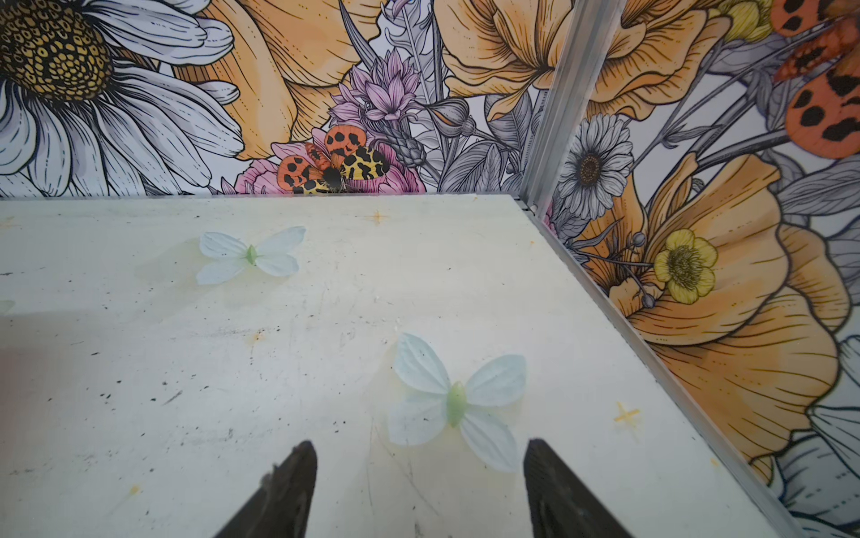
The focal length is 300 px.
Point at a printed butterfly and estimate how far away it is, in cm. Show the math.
Pixel: (366, 164)
Endpoints: (277, 182), (368, 147)
Apparent size = sqrt((368 - 277)^2 + (182 - 147)^2) = 97 px
Real size ≈ 13.4 cm
Depth = focal length * real size / apparent size = 300 * 13.4 / 97 = 41.4 cm
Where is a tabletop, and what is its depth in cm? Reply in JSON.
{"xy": [187, 373], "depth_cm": 21.2}
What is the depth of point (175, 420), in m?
0.189
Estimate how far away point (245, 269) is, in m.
0.289
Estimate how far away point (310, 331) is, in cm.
24.5
